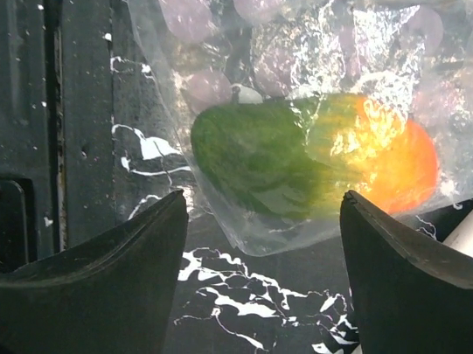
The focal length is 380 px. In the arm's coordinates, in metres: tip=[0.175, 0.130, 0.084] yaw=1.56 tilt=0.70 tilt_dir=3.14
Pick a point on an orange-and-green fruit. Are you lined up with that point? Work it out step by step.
Orange-and-green fruit: pixel (286, 152)
Where the gripper would land if it went straight down: (262, 179)
Error right in the picture ≈ 0.011 m
Error up in the picture ≈ 0.013 m
Picture right, in the arm's axes = (cos(yaw), sin(yaw)) = (cos(1.56), sin(1.56)) = (0.011, 1.000)
Picture up, in the arm's axes = (-sin(yaw), cos(yaw)) = (-1.000, 0.011)
Move = error right × picture right + error up × picture up = 0.011 × (0.011, 1.000) + 0.013 × (-1.000, 0.011) = (-0.013, 0.011) m
Target = tip + move = (0.175, 0.130) + (-0.013, 0.011) = (0.162, 0.141) m
Length of the move = √((-0.013)² + 0.011²) = 0.017 m
Lined up (within 0.02 m)? 0.017 < 0.02, so yes
